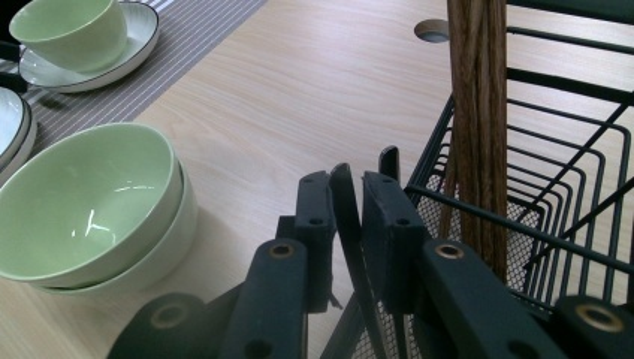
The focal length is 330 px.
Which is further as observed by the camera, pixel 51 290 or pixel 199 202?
pixel 199 202

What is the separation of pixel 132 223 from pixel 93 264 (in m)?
0.088

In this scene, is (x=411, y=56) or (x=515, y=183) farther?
(x=411, y=56)

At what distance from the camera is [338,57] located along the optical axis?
15.23 inches

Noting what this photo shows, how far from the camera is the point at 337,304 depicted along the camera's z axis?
229 mm

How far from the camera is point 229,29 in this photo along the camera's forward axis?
0.447 m

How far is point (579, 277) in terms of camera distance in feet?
0.724

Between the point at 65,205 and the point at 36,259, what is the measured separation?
46 millimetres

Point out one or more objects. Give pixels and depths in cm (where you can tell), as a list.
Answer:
- rack (568,208)
- chopsticks (479,112): 15.6 cm

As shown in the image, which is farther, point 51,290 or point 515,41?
point 515,41

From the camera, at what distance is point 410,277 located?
75mm

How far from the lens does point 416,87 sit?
1.132 feet

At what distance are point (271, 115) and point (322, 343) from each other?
224 millimetres

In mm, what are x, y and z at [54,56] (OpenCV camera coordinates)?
(-299, -140, 369)

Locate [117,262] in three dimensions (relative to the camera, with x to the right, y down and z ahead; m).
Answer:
(-0.115, 0.049, 0.187)

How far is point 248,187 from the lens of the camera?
0.978 feet

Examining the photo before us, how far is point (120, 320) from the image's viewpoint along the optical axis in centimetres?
24.5

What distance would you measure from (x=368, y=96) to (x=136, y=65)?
28.6 centimetres
